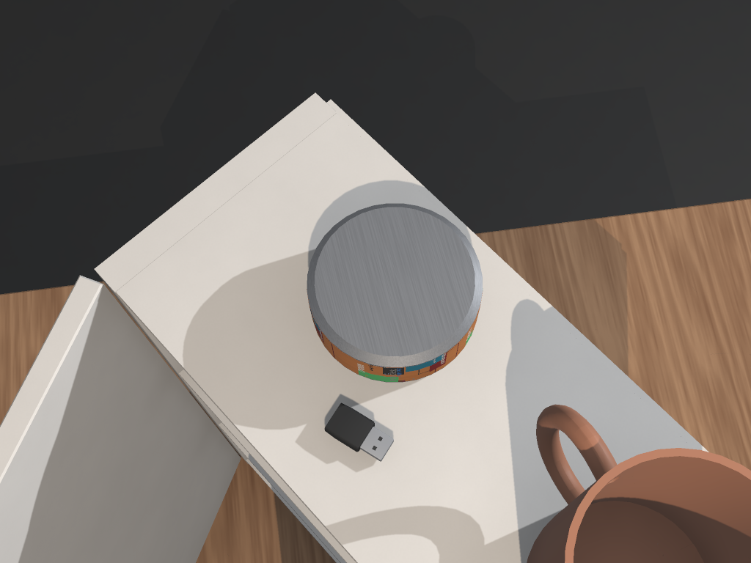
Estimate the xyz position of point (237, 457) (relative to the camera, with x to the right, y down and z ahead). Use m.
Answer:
(-0.134, 0.172, 0.932)

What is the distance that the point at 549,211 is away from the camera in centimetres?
187.9

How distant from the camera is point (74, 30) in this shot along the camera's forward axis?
6.739ft

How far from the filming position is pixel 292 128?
528 millimetres

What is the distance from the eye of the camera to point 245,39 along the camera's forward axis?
203.7 cm

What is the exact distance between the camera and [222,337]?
0.486 metres

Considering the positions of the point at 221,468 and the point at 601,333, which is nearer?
the point at 221,468

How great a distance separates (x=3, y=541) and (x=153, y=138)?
154.9cm

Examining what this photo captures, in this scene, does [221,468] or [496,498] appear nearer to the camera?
[496,498]

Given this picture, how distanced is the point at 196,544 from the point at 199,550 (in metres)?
0.021

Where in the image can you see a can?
(394, 292)

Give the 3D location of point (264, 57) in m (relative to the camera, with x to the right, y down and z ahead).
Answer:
(-0.235, -0.473, 2.020)

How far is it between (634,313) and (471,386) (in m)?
0.569

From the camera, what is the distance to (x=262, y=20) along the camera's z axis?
2.055 metres

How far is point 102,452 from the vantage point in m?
0.579

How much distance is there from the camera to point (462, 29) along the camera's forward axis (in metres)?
2.036

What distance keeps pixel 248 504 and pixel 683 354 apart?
46.5 centimetres

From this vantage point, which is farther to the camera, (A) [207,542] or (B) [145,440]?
(A) [207,542]
